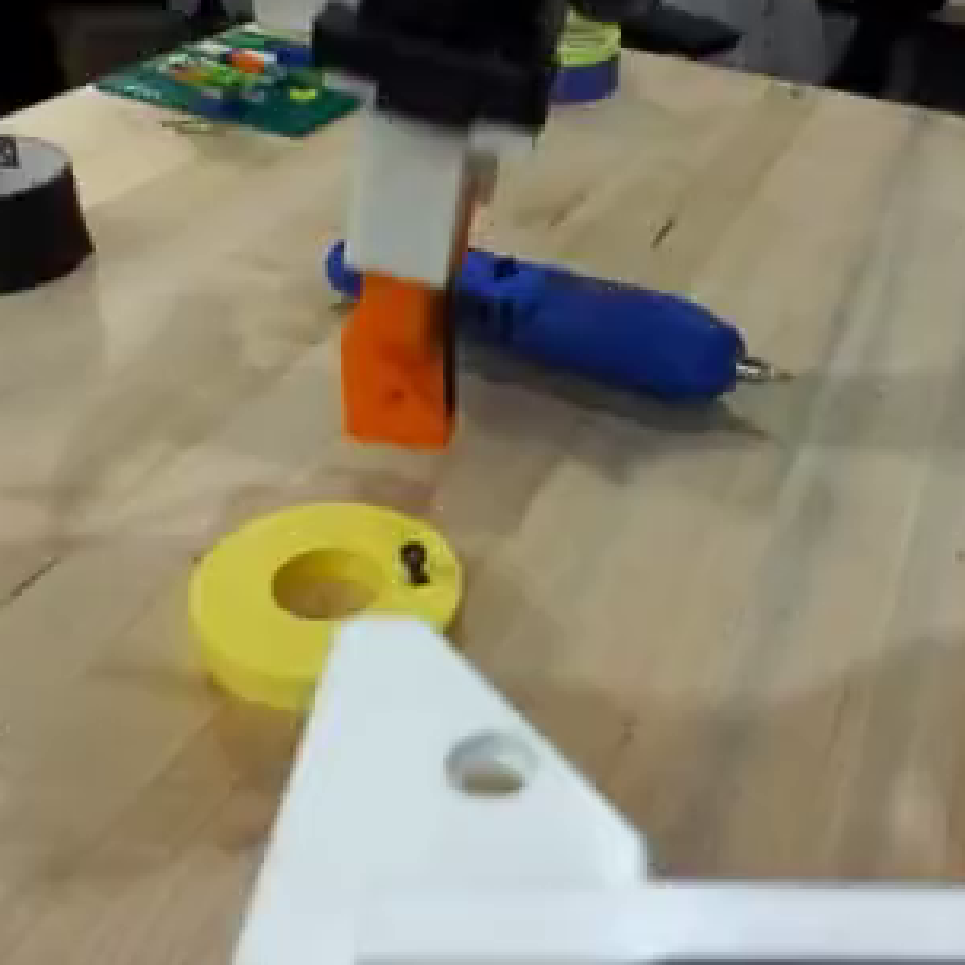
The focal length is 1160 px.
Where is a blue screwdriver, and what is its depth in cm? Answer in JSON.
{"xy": [622, 335], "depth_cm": 51.5}
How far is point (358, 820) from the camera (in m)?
0.117
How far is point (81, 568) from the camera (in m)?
0.408
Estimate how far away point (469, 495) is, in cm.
46.4
